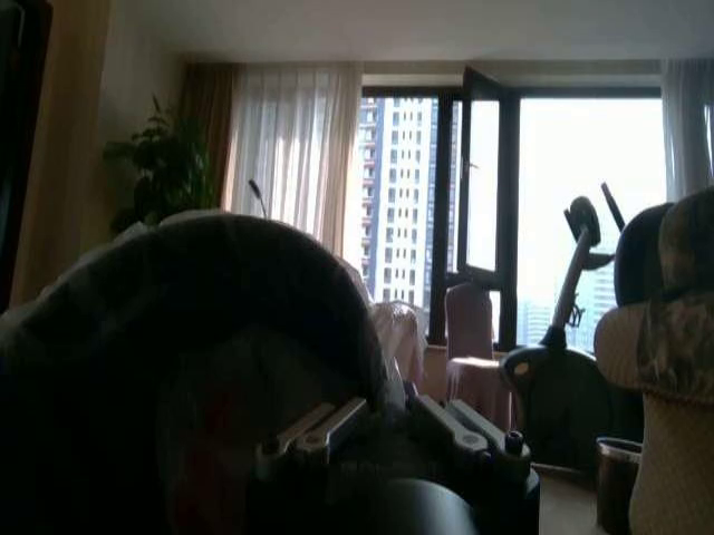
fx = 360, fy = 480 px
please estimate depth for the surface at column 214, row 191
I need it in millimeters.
about 3433 mm
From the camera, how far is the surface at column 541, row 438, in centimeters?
about 213.1 cm
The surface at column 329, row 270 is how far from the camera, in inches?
about 9.3 in
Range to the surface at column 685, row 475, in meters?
about 1.025 m
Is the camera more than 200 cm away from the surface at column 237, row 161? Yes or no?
yes
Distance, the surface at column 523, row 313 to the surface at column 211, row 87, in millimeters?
about 3343 mm
